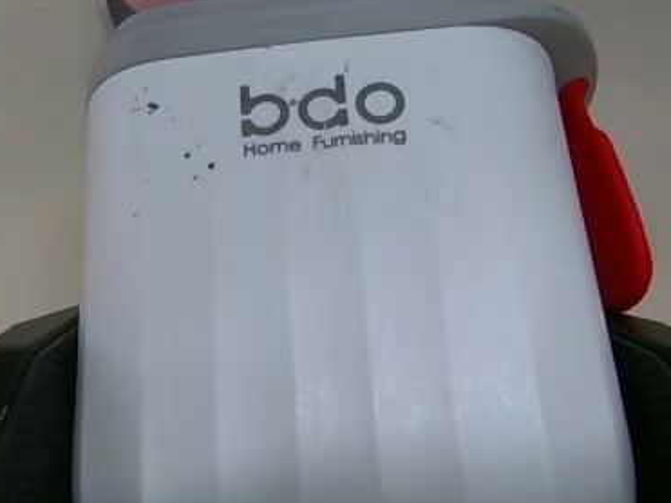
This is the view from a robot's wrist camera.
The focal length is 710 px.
depth of the surface at x=281, y=120
Use centimeters.
Answer: 8.6cm.
Looking at this photo, what's the depth of the surface at x=51, y=473 (centimeters)?
Answer: 7.5cm.
Find the depth of the surface at x=389, y=125. Use centimeters.
Answer: 8.5cm.
i need the depth for the surface at x=73, y=482
Use centimeters.
Answer: 7.2cm.
Tell me how much more distant the surface at x=237, y=82 is than the surface at x=293, y=473. Use centimeters.
Answer: 2.1cm.
Give me the range from the camera to the surface at x=208, y=391. Use centimeters.
Answer: 7.1cm.
Give the 3D distance separating the surface at x=293, y=473 and the surface at x=51, y=473. Use centimeters.
Answer: 2.8cm.
